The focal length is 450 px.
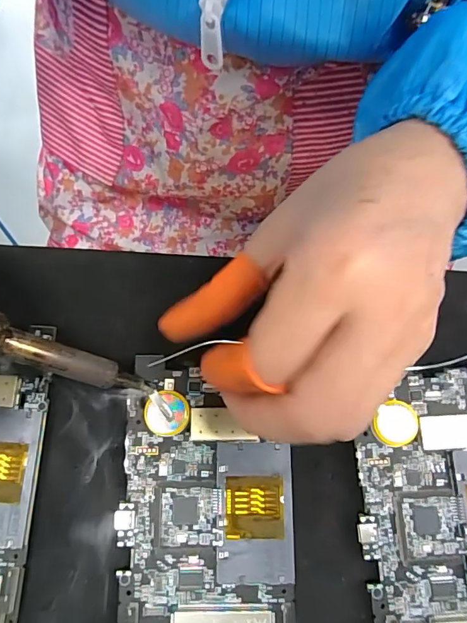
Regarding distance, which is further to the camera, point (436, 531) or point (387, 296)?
point (436, 531)

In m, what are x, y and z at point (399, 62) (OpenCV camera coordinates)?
(0.074, -0.111, 0.209)

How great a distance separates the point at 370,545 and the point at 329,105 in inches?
10.09

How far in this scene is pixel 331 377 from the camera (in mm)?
138

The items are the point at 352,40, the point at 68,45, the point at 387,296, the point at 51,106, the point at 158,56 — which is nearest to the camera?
the point at 387,296

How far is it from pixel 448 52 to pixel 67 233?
1.152 feet

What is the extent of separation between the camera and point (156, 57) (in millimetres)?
289

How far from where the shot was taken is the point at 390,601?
176 mm

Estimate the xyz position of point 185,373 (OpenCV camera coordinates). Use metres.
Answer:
(-0.022, 0.029, 0.203)

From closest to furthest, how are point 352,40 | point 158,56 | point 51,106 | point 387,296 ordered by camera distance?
point 387,296 < point 352,40 < point 158,56 < point 51,106

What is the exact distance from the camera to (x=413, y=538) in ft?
0.602

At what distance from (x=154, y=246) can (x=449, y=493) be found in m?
0.283

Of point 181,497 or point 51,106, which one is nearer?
point 181,497

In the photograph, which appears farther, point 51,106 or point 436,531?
point 51,106

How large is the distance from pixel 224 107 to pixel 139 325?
15.1cm

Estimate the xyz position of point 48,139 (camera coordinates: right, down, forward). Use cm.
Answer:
(-15.2, -13.9, 37.2)

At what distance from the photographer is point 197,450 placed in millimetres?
193

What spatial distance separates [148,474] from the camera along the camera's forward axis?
0.190 m

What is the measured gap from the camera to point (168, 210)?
38.7 cm

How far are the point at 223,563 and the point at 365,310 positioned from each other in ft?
0.395

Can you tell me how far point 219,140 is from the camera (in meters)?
0.298

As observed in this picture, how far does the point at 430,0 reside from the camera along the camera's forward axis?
20.9cm

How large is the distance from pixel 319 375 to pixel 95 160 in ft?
0.965
